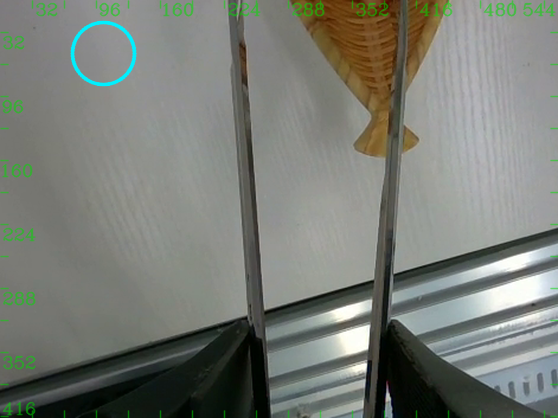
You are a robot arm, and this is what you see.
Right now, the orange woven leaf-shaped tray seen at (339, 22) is 16.4 cm from the gripper tips.
